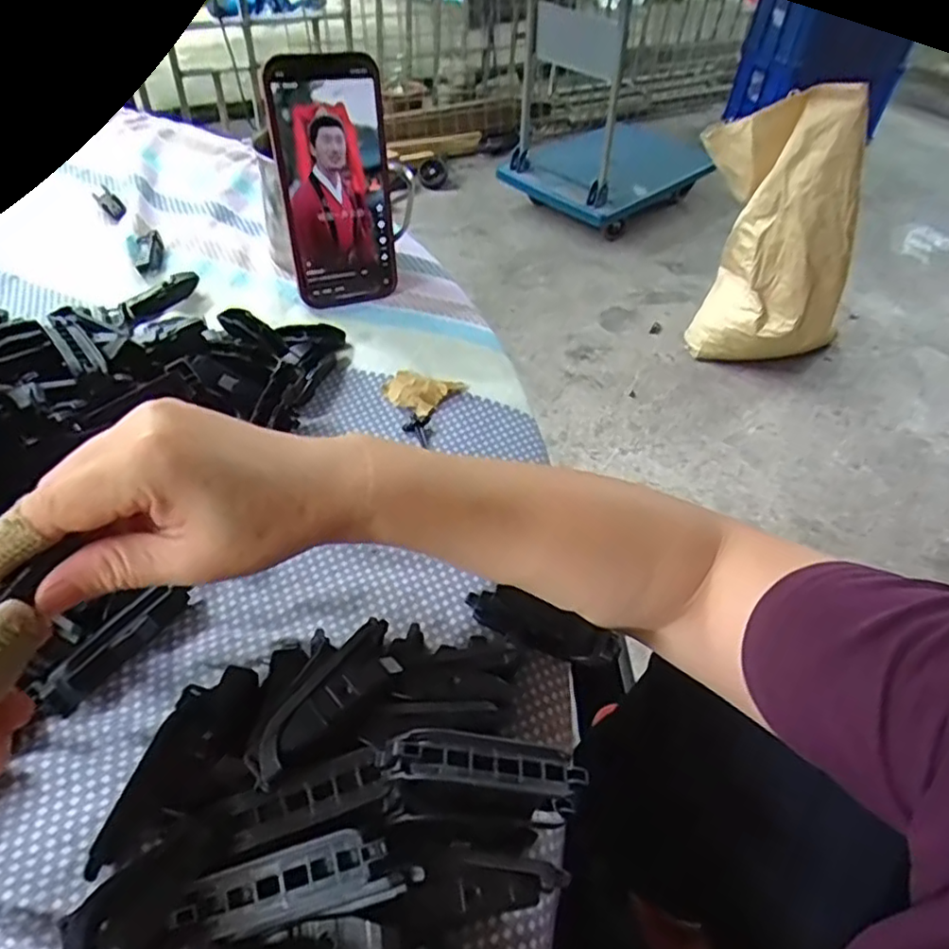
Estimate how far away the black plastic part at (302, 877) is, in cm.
21.7
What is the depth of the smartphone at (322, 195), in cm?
45.8
